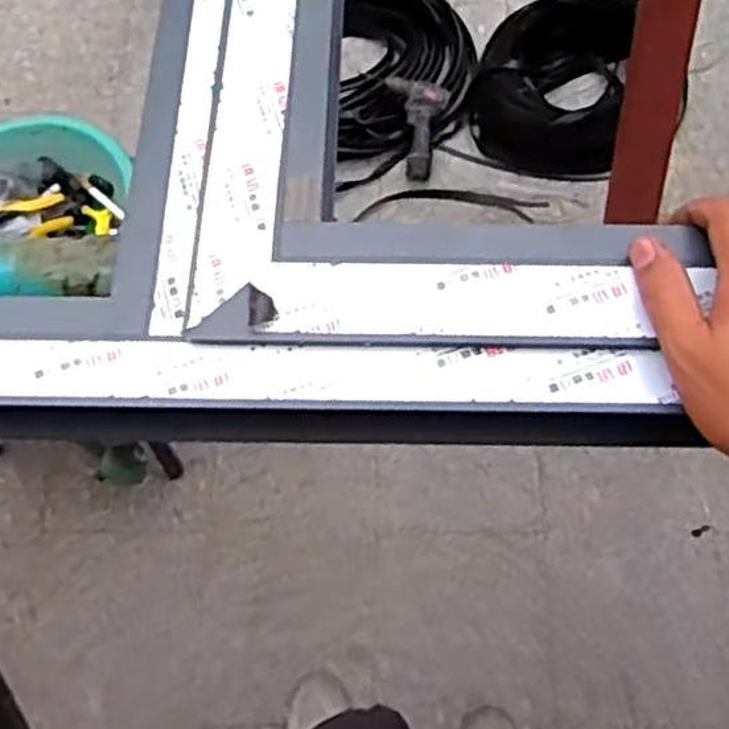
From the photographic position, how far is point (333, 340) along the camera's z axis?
467mm

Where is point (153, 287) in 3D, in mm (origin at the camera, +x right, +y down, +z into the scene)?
(-116, -44, 487)

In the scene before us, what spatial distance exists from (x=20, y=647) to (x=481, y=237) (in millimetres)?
1345

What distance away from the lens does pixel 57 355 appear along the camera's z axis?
0.48 metres

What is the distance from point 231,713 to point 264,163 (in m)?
1.25

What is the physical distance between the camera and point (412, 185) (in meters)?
1.76

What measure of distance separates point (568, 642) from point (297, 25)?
127.0 cm

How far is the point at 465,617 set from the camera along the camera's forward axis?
1548 millimetres

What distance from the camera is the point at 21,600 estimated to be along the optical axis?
1561 millimetres

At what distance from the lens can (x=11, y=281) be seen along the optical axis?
1.892ft

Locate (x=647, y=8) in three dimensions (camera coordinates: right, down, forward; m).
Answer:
(0.400, -0.502, 1.169)

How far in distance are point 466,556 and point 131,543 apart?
1.918 ft

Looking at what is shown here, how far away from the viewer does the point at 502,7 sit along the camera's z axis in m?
1.93

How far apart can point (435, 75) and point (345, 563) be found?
104.9 centimetres

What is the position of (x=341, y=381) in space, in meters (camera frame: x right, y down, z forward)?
(-0.012, 0.007, 0.468)

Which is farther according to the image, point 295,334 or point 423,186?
point 423,186

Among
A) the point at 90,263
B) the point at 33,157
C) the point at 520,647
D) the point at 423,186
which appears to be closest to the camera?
the point at 90,263

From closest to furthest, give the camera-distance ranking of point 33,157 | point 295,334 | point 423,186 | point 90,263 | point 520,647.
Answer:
point 295,334, point 90,263, point 33,157, point 520,647, point 423,186

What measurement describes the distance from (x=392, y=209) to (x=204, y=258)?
4.323ft

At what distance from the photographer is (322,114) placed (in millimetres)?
510

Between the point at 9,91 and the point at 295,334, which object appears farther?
the point at 9,91

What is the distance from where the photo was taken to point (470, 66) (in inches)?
74.29

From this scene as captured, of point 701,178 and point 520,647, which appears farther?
point 701,178
